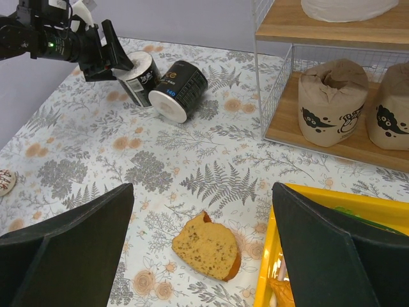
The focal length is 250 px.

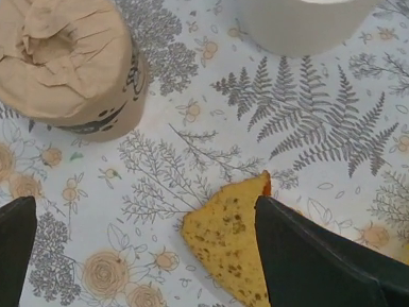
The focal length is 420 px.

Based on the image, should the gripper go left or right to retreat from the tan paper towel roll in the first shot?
left
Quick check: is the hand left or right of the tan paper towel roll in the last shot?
right
